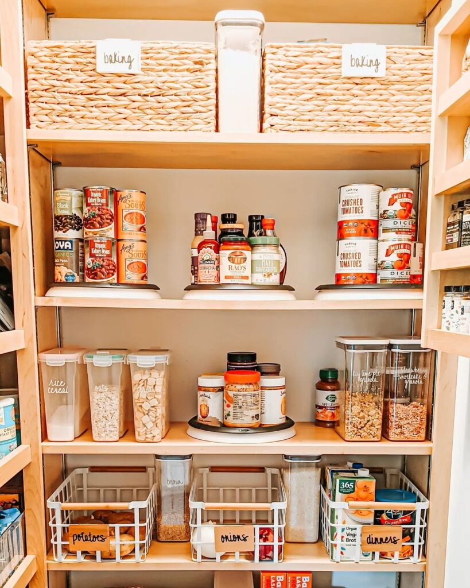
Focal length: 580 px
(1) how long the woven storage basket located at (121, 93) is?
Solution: Around 0.41 meters, longest side.
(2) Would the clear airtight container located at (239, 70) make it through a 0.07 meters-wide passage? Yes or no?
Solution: no
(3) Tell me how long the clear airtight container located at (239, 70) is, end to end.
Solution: Somewhere around 0.27 meters.
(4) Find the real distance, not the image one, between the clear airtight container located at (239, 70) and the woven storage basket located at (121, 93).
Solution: Close to 0.26 meters.
